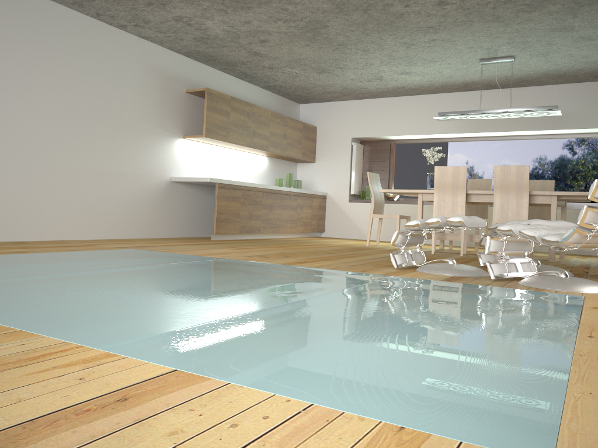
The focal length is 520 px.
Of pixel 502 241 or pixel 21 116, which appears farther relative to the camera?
pixel 21 116

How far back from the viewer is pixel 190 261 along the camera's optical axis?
385 cm

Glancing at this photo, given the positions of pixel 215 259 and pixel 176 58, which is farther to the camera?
pixel 176 58

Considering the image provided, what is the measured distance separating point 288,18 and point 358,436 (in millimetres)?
5155

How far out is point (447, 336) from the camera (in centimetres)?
174

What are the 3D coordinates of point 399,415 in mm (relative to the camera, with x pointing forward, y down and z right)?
(1026, 411, 199)

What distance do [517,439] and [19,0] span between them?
5.64 meters

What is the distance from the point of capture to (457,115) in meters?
6.74

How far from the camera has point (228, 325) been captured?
69.6 inches

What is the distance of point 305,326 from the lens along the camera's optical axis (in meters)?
1.80

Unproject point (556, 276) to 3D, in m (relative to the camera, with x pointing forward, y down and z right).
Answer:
(3.39, 0.44, 1.68)

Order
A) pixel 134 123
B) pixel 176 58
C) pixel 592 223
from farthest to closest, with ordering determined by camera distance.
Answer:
pixel 176 58 > pixel 134 123 > pixel 592 223

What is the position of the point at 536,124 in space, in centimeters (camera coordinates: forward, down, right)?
(765, -124, 351)

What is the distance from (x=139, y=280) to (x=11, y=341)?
1.31 metres

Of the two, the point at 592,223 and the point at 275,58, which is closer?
the point at 592,223

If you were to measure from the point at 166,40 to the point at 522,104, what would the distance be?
17.1ft

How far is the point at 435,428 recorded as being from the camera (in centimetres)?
97

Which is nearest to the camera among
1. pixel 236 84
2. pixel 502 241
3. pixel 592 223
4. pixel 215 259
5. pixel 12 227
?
pixel 592 223

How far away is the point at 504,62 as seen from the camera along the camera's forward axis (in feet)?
21.7

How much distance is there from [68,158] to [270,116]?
3424 millimetres

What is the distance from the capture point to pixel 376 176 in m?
7.33

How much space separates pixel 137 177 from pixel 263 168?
8.99 ft

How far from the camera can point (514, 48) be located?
6.06 m
